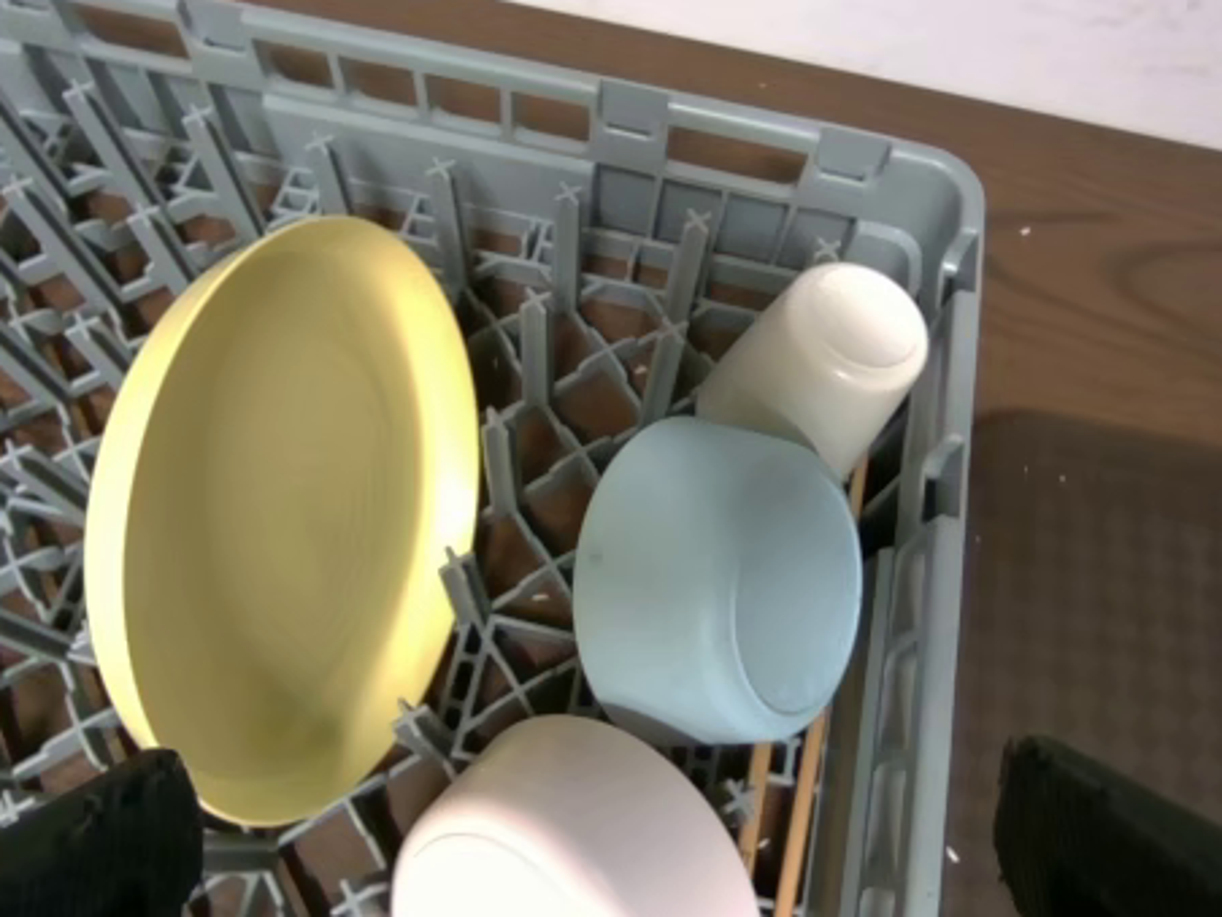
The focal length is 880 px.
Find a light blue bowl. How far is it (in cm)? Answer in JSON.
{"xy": [723, 577], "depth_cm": 26.0}
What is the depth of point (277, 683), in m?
0.279
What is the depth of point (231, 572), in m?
0.258
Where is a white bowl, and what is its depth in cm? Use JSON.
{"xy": [579, 858], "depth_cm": 23.3}
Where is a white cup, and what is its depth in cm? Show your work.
Location: (831, 358)
Opposite edges: (756, 321), (893, 412)
Size in the image = √((893 − 756)² + (412 − 321)²) = 164 px
Actual size ≈ 6.2 cm
Depth = focal length × actual size ÷ size in the image = 880 × 6.2 ÷ 164 = 33.3 cm
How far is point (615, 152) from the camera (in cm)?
39.8
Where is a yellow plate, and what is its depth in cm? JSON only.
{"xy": [282, 507], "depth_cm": 27.9}
